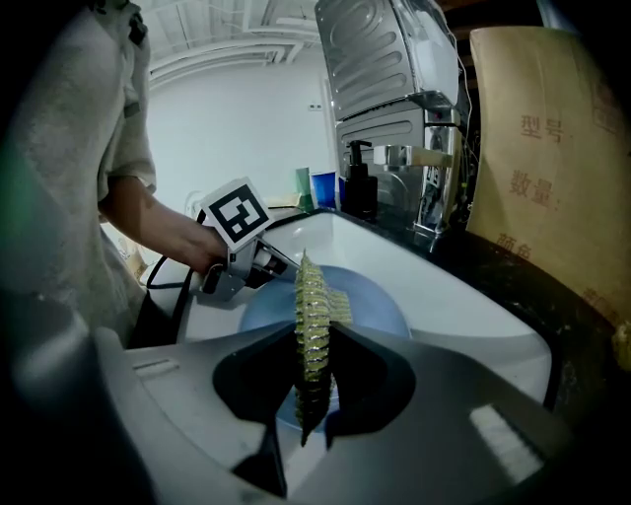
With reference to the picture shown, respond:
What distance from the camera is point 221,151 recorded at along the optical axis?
57.47 inches

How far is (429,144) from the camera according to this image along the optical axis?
0.144 m

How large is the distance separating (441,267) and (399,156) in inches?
5.40

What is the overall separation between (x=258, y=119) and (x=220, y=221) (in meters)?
2.224

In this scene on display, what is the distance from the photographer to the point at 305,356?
7.8 centimetres

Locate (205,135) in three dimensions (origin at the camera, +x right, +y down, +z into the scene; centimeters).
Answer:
(-138.6, -135.2, 127.5)

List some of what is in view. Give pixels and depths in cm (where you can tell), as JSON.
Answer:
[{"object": "scrubber", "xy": [312, 317], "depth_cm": 8.9}, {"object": "plate", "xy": [380, 308]}, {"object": "black soap dispenser", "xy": [358, 187], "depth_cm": 27.0}]

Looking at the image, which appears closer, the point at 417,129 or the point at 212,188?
the point at 417,129

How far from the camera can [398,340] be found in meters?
0.062

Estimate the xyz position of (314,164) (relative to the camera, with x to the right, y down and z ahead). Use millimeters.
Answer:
(-95, -1285, 2123)

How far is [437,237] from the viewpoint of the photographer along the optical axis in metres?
0.181

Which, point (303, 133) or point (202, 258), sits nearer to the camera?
point (202, 258)

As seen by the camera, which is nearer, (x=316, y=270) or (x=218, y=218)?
(x=316, y=270)

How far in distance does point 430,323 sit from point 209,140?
236.3 cm

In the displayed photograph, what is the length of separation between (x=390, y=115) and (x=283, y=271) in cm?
63.1

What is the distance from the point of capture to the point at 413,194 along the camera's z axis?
480 mm

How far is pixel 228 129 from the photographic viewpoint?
54.33 inches

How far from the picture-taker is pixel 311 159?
81.44 inches
